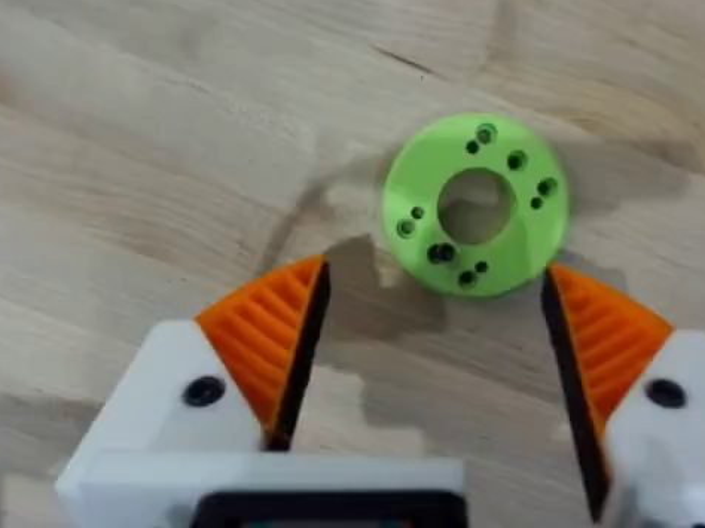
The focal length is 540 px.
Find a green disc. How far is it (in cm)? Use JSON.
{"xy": [476, 142], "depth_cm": 25.4}
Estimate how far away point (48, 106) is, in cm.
26.4
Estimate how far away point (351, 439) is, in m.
0.284
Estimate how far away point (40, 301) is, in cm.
27.4
